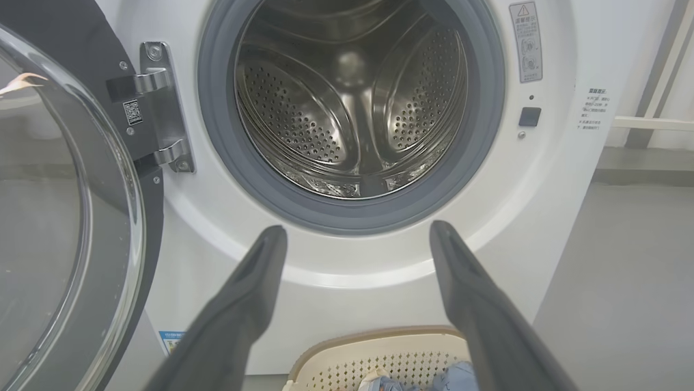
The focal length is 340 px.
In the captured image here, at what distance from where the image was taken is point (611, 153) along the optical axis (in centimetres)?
127.2

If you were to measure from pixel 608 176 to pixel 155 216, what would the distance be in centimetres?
141.5

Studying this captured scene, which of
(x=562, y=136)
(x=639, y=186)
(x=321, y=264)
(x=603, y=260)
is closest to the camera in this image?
(x=562, y=136)

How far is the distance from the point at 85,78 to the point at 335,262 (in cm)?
32.6

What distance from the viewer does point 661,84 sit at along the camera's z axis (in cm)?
111.9

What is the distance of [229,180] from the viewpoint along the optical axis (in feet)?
1.264

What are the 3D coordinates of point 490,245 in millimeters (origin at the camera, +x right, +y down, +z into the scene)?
(183, 65, 429)

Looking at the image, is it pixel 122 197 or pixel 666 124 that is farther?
pixel 666 124

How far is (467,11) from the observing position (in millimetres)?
297

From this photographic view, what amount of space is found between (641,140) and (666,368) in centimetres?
110.1

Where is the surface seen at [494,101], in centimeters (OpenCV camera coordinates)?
(15.7, -10.0, 34.5)

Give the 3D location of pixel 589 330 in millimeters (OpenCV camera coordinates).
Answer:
(472, 264, 641)

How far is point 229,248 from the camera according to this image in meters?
0.424

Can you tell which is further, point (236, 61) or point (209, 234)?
point (209, 234)

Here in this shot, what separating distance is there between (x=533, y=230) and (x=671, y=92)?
4.157 ft

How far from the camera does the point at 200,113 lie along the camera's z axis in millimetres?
341

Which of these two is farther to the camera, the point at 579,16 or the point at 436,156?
the point at 436,156

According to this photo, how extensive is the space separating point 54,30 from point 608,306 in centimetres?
94.4

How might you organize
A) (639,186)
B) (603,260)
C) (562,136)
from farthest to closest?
(639,186), (603,260), (562,136)

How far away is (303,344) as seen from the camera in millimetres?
521

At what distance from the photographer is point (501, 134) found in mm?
368

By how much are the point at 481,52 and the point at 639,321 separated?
0.691 metres

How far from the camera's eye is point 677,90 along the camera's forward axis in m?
1.115
